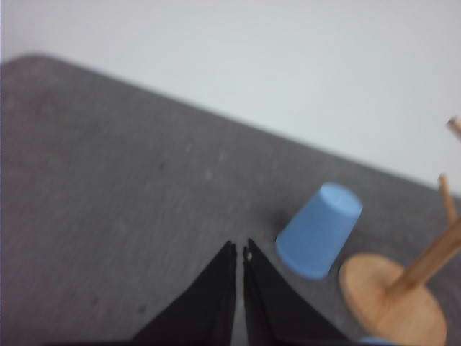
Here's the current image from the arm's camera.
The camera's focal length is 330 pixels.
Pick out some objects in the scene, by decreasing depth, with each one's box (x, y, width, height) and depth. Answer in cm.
1. wooden mug rack: [339, 174, 122, 172], 43.7 cm
2. blue cup: [276, 182, 86, 97], 42.2 cm

